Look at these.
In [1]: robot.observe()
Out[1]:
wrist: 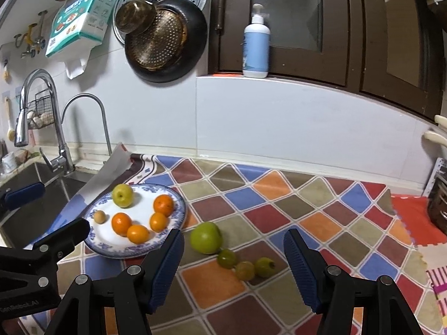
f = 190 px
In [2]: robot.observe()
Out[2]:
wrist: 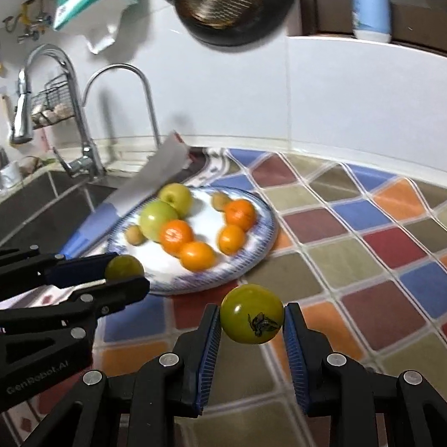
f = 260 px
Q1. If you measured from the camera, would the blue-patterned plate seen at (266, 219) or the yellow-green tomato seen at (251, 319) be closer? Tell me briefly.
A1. The yellow-green tomato, by the look of it.

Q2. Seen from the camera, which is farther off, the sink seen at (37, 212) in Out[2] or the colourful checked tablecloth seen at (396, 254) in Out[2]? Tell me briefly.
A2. The sink is deeper.

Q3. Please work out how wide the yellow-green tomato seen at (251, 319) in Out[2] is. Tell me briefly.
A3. That'd be about 2.8 cm.

